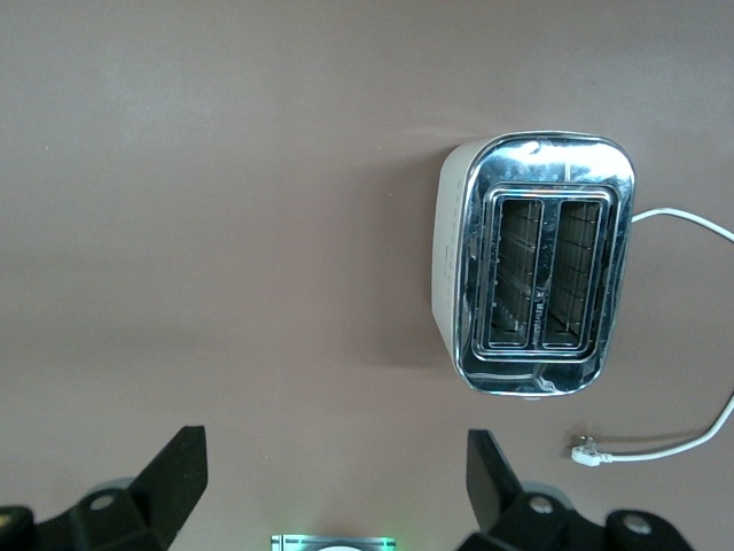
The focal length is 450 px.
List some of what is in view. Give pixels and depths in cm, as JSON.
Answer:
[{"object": "toaster", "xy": [535, 264], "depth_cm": 40.6}]

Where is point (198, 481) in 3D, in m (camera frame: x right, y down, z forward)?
(-0.057, 0.068, 0.147)

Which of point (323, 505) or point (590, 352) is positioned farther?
point (323, 505)

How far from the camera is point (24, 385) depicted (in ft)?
2.053

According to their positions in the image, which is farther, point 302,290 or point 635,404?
point 635,404

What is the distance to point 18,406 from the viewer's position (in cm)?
63.5

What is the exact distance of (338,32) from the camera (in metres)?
0.515

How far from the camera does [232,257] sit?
581mm

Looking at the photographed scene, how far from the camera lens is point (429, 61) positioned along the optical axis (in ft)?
1.715

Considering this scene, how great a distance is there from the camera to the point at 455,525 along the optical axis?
0.692m

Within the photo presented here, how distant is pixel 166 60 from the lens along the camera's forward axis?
1.709 feet

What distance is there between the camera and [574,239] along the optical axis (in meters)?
0.433

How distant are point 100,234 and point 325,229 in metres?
0.293

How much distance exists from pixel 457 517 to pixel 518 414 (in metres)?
0.198

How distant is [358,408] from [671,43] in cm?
60.7

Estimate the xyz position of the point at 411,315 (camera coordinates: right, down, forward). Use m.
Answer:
(0.056, 0.051, 0.602)

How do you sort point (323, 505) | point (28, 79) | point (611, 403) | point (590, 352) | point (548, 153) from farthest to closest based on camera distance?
1. point (323, 505)
2. point (611, 403)
3. point (28, 79)
4. point (590, 352)
5. point (548, 153)

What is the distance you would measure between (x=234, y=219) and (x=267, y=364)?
0.670 feet
